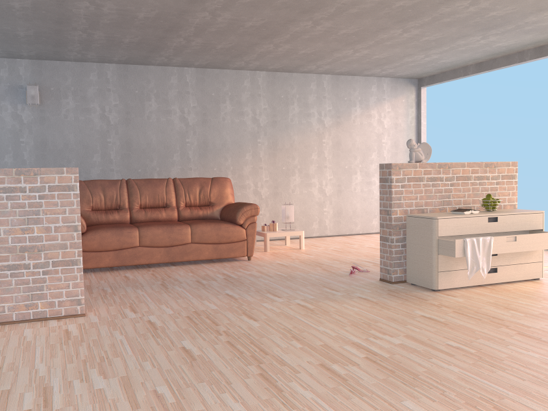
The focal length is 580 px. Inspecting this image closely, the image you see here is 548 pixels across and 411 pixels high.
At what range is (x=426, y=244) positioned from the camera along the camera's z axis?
15.5 feet

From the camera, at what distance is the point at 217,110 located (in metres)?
8.15

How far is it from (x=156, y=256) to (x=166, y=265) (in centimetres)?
22

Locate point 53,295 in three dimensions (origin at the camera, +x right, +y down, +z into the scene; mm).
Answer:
(-1537, 630, 4014)

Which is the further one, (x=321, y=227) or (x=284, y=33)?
(x=321, y=227)

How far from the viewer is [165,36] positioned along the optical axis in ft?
20.3

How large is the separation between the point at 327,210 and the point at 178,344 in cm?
571

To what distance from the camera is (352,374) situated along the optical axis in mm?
2794

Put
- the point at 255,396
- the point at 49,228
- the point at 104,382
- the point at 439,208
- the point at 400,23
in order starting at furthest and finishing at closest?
the point at 400,23, the point at 439,208, the point at 49,228, the point at 104,382, the point at 255,396

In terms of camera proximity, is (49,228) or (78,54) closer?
(49,228)

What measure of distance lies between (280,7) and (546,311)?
3337 mm

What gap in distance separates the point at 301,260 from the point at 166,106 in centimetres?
297

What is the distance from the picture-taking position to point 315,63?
7834 mm

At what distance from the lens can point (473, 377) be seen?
271 centimetres

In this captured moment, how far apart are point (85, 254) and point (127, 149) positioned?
220cm

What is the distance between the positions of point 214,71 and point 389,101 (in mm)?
2885

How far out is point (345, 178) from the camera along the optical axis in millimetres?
8944

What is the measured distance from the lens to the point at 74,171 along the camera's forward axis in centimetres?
403

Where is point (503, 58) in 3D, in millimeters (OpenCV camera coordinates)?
(3022, -1939, 7600)

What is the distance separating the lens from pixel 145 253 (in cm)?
613

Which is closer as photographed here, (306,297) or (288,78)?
(306,297)

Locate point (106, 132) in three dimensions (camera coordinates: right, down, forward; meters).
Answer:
(-2.20, -0.96, 7.61)

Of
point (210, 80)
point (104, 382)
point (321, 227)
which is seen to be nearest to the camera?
point (104, 382)
